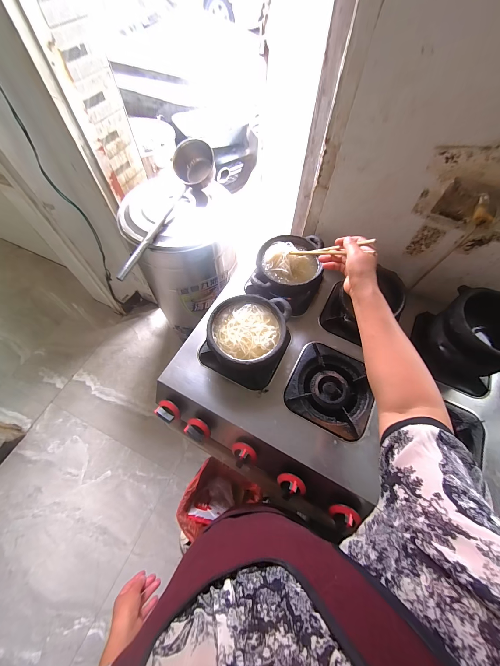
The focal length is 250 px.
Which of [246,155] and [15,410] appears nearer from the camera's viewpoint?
[15,410]

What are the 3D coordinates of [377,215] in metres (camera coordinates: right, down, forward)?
(0.303, -0.279, 0.602)

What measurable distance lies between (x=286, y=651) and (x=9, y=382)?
1840 mm

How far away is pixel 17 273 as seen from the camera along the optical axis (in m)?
1.787

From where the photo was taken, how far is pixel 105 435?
128.9cm

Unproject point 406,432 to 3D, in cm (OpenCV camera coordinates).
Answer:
(18.1, 11.5, 29.1)

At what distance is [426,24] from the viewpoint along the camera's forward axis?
1.197 ft

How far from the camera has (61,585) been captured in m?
1.025

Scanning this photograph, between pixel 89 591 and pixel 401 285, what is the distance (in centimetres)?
159.9

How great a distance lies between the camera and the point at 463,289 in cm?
53.8

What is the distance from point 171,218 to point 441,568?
97.7 centimetres

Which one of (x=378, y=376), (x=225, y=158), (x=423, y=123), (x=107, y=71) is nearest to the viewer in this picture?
(x=378, y=376)

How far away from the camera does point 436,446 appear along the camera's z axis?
0.274 metres

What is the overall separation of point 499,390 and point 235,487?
3.247ft

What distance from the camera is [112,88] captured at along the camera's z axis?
2.991 feet

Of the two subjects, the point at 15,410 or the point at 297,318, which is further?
the point at 15,410

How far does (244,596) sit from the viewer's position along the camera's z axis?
9.45 inches

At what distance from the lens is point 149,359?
60.91 inches

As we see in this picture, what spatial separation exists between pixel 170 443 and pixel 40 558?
2.129ft

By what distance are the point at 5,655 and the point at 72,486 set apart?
0.544 metres

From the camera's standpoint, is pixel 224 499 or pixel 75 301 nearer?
pixel 224 499

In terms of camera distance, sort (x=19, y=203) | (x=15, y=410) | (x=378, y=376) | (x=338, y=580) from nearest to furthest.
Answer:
(x=338, y=580)
(x=378, y=376)
(x=19, y=203)
(x=15, y=410)

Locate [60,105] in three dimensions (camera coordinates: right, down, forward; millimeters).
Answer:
(-585, -702, 780)
